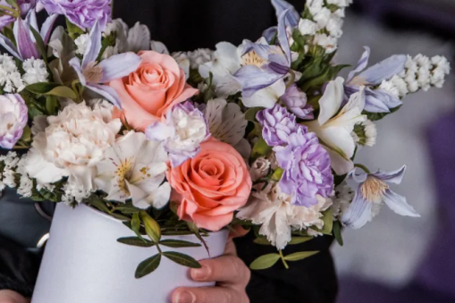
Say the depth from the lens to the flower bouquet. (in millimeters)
687
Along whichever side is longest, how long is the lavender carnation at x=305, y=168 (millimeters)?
50
